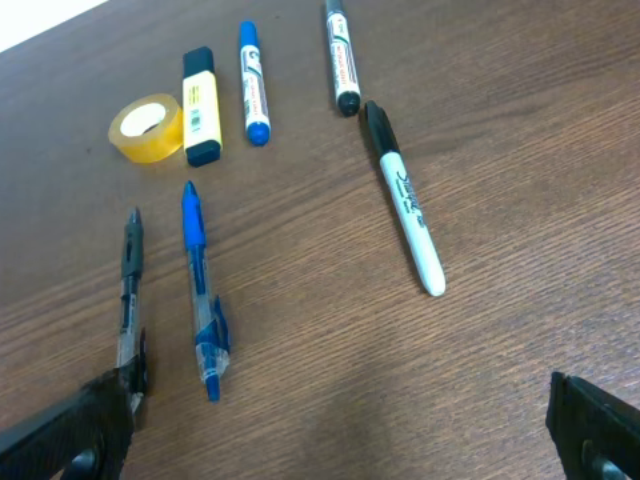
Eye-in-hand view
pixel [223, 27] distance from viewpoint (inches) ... 15.6
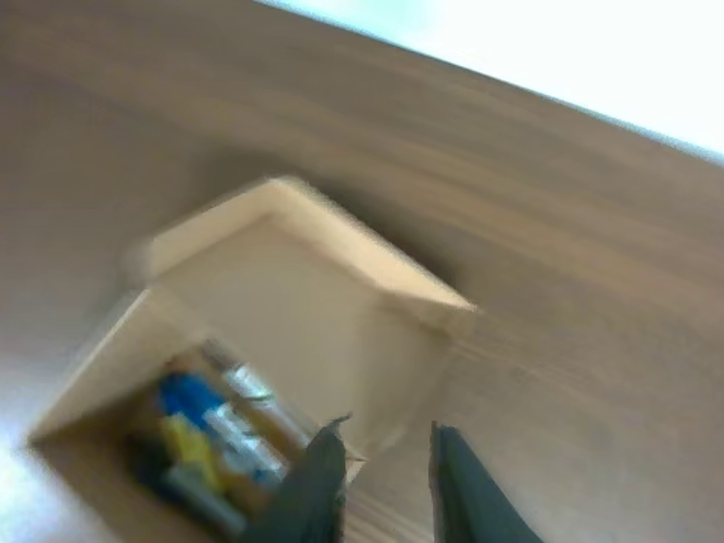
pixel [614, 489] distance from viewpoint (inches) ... 14.4
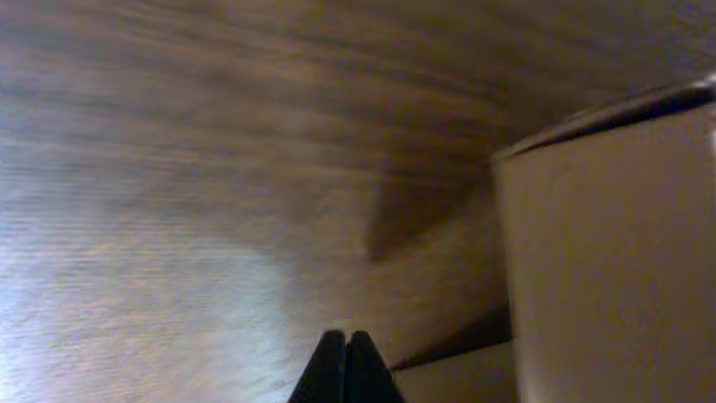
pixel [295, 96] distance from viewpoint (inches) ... 3.0
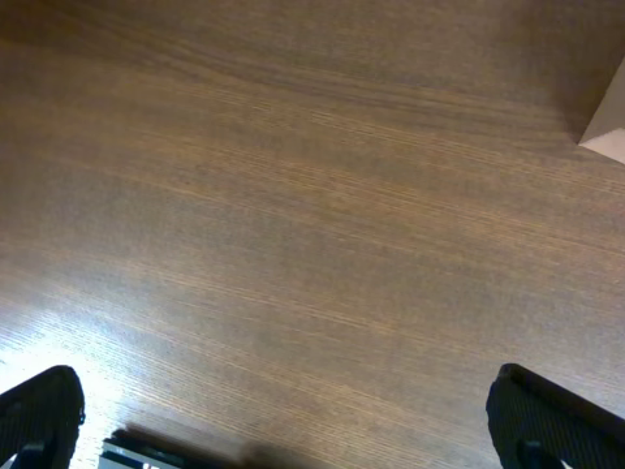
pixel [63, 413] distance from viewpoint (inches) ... 3.3
